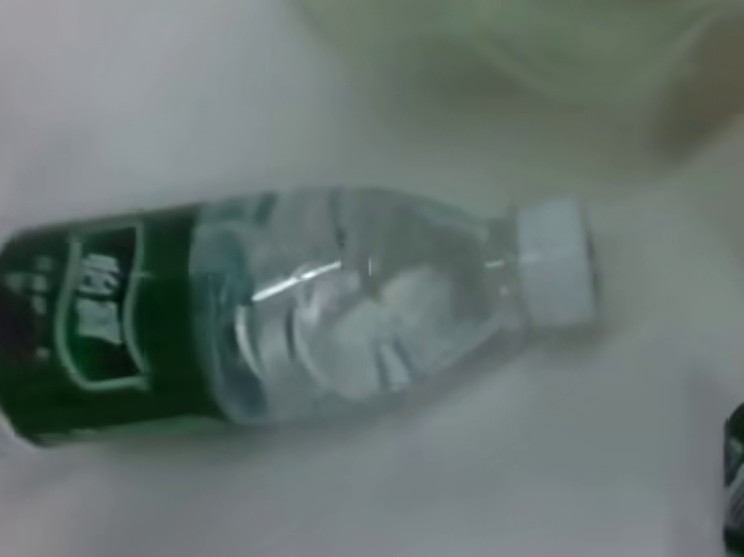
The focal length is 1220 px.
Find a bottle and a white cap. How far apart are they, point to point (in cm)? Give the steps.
Bottle: pixel (290, 306), depth: about 30.1 cm
White cap: pixel (556, 270), depth: about 30.3 cm
Gap in the image plane: about 6.6 cm
Depth gap = 30.3 - 30.1 = 0.2 cm
Distance = sqrt(gap in the image plane^2 + depth gap^2) = sqrt(6.6^2 + 0.2^2) = 6.6 cm
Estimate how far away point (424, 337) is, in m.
0.305
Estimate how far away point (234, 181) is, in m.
0.383
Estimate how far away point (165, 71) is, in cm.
40.8
